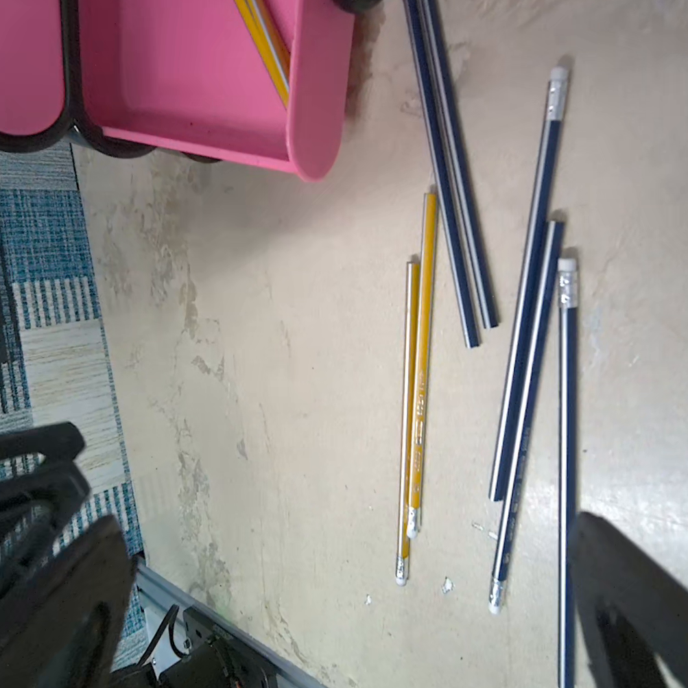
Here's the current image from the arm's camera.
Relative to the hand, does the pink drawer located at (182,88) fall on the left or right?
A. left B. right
A
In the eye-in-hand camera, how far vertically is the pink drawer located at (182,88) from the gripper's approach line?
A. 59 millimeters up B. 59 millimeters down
A
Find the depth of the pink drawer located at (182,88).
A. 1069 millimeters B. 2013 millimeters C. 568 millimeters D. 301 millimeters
D
